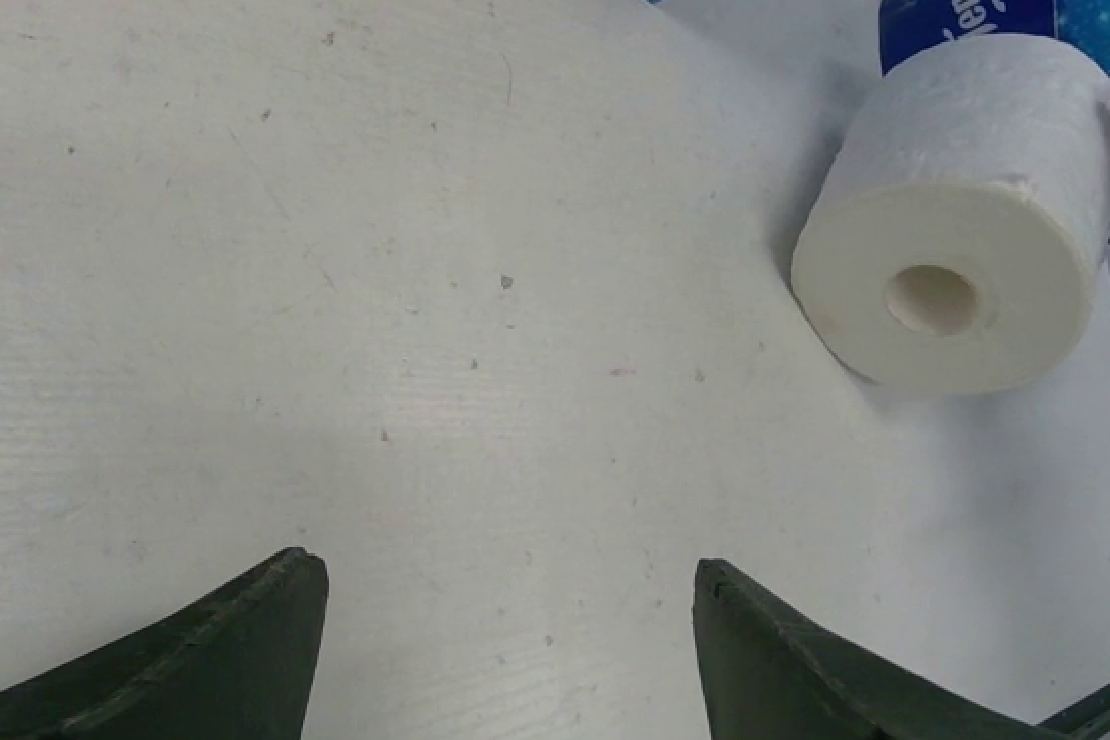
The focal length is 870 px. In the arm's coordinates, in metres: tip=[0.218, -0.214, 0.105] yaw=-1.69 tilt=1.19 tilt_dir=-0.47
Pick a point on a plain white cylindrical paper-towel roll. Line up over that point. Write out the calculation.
Plain white cylindrical paper-towel roll: pixel (948, 253)
Spot straight below the gripper: (278, 588)
Error right in the picture ≈ 0.222 m
Error up in the picture ≈ 0.130 m
Picture right, in the arm's axes = (cos(yaw), sin(yaw)) = (cos(-1.69), sin(-1.69)) = (-0.119, -0.993)
Picture up, in the arm's axes = (-sin(yaw), cos(yaw)) = (0.993, -0.119)
Move = error right · picture right + error up · picture up = 0.222 · (-0.119, -0.993) + 0.130 · (0.993, -0.119) = (0.103, -0.236) m
Target = tip + move = (0.218, -0.214) + (0.103, -0.236) = (0.321, -0.450) m
Distance to move = √(0.103² + (-0.236)²) = 0.257 m
Lined up already (within 0.02 m)? 0.257 ≥ 0.02, so no
